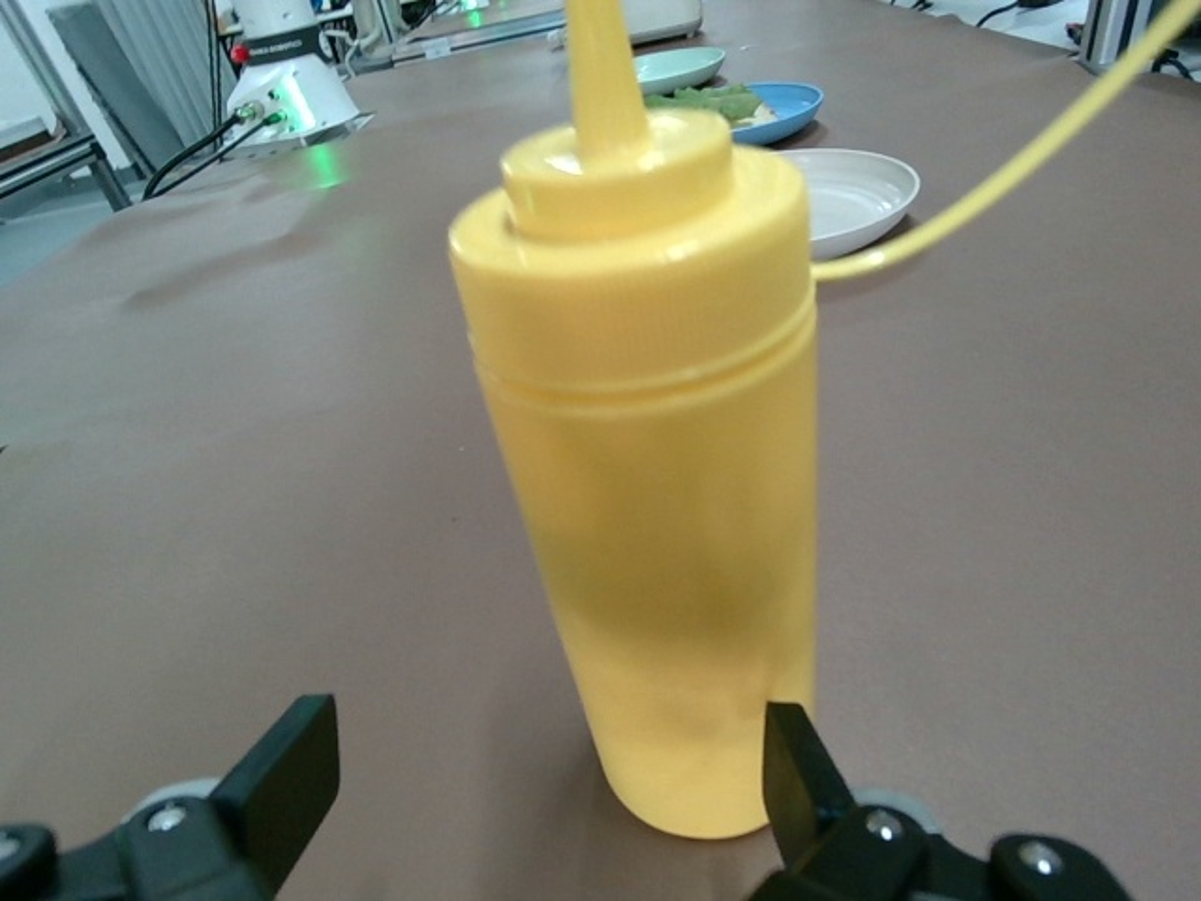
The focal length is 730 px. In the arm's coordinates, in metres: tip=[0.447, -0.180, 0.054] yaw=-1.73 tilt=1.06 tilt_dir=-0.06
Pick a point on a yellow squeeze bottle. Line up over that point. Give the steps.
Yellow squeeze bottle: at (635, 282)
Spot straight below the gripper: (608, 843)
Offset right in the image ≈ 0.034 m
Offset up in the image ≈ -0.002 m
Image right, in the arm's axes = (cos(yaw), sin(yaw)) = (cos(-1.73), sin(-1.73)) = (-0.159, -0.987)
Image up, in the arm's axes = (-sin(yaw), cos(yaw)) = (0.987, -0.159)
Move = offset right × image right + offset up × image up = 0.034 × (-0.159, -0.987) + (-0.002) × (0.987, -0.159) = (-0.007, -0.033) m
Target = tip + move = (0.447, -0.180) + (-0.007, -0.033) = (0.440, -0.213) m
Distance to move = √((-0.007)² + (-0.033)²) = 0.034 m
Lined up before moving (within 0.02 m)? 0.034 ≥ 0.02, so no
